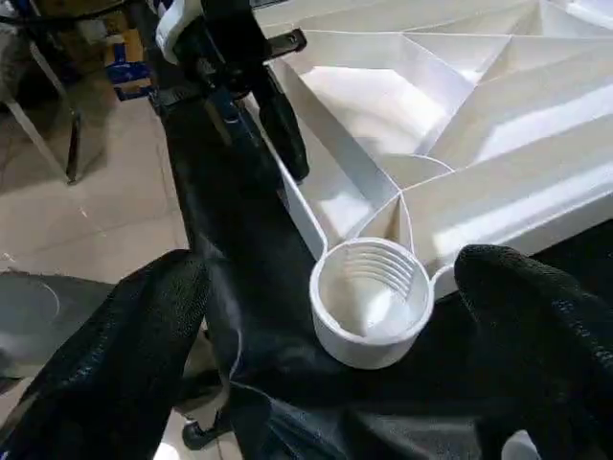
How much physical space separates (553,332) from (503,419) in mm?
141

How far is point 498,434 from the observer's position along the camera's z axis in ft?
0.573

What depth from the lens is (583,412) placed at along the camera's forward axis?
6.1 centimetres

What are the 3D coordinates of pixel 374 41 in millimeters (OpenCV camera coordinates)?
(66, -188, 381)

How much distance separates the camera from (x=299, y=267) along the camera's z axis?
0.231 metres

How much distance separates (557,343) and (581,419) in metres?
0.012

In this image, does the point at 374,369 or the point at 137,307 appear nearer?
the point at 137,307

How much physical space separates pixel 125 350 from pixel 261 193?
0.215 metres

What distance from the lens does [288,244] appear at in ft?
0.796

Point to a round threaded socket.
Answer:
(369, 296)

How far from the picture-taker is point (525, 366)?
0.243ft

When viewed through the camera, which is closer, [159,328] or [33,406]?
[33,406]

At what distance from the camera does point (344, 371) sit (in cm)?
19.3

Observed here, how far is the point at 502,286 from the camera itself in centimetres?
8.1

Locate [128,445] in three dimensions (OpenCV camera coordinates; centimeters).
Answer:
(-3.0, 3.6, 6.3)

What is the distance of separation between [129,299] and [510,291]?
0.246 feet

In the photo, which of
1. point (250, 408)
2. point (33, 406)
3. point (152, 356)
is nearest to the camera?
point (33, 406)

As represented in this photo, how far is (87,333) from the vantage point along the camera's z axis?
0.204ft
